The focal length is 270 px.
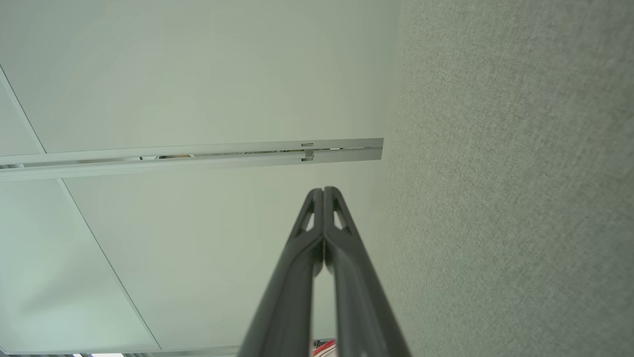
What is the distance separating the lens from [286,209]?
36.03 inches

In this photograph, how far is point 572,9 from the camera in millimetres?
121

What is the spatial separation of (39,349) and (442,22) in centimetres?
198.0

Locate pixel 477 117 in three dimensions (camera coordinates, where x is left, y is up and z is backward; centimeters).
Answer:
(-11.8, 4.5, -19.5)

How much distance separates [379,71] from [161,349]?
151.1 centimetres

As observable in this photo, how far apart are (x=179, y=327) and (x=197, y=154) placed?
86.8 cm

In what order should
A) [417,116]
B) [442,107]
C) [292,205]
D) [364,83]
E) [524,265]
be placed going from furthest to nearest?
[292,205] > [364,83] > [417,116] > [442,107] > [524,265]

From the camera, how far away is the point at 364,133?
2.603 ft

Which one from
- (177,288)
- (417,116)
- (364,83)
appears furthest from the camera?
(177,288)

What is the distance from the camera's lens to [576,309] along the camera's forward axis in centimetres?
12.9

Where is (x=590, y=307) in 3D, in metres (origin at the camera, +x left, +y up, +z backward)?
(-0.130, -0.061, -0.122)

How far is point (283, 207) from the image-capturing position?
0.910 metres

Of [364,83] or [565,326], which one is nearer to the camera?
[565,326]

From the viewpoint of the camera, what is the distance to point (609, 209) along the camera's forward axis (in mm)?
113

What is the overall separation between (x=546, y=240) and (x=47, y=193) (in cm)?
113.8

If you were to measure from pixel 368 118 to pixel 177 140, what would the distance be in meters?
0.560

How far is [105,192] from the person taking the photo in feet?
2.635

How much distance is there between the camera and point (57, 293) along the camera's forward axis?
39.33 inches

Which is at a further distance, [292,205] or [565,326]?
[292,205]

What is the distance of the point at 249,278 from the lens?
1.070 metres

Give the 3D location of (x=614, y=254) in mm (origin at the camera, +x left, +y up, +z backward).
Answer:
(-129, -33, -111)

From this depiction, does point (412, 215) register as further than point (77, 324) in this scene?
No

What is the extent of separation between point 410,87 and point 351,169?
1.769ft
